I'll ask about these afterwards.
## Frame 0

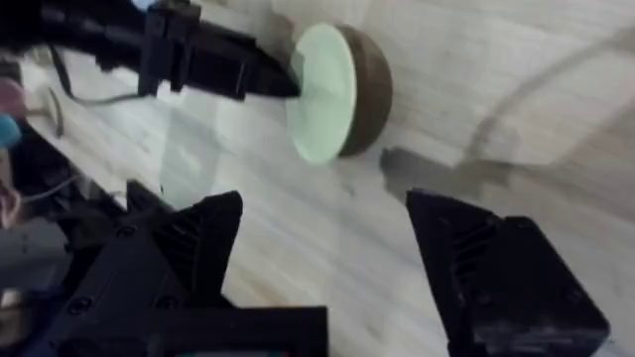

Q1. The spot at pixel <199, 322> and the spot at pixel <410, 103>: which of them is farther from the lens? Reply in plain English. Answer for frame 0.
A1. Looks like the spot at pixel <410, 103>.

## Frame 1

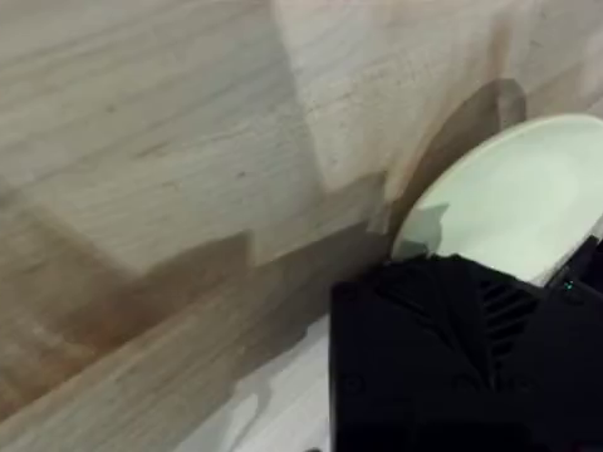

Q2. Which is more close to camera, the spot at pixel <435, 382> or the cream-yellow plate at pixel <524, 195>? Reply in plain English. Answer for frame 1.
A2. The nearer one is the spot at pixel <435, 382>.

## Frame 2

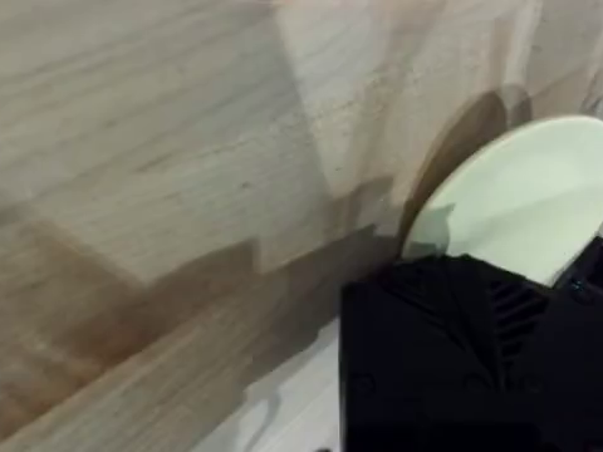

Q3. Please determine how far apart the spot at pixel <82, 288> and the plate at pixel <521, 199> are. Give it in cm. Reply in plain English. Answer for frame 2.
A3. It's about 16.7 centimetres.

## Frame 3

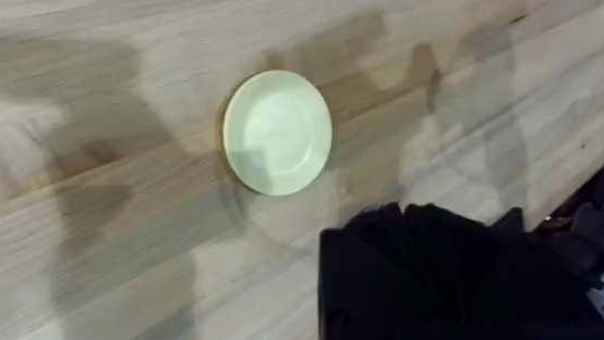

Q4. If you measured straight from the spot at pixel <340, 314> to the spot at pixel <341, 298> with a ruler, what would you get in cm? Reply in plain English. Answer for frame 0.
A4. roughly 2.0 centimetres

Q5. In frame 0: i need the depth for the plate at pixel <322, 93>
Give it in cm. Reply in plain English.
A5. Approximately 30.9 centimetres.

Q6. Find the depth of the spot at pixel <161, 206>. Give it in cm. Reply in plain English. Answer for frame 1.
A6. 10.5 centimetres or so.

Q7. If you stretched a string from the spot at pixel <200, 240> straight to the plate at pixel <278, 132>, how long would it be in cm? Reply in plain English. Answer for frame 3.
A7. Around 12.0 centimetres.

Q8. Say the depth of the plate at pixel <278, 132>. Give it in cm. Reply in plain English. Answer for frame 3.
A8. That's 37.6 centimetres.

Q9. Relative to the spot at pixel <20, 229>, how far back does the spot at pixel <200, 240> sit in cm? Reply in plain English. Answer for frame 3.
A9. 7.2 centimetres behind.

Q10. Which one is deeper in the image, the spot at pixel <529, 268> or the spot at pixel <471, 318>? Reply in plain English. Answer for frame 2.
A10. The more distant is the spot at pixel <529, 268>.

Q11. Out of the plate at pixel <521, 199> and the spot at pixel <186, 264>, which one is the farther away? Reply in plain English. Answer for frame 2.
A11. The plate at pixel <521, 199> is more distant.

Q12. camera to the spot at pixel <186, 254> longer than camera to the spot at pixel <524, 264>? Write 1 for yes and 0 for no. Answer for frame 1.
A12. 0

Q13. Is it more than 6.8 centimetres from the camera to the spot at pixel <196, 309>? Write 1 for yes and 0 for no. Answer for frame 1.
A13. 1

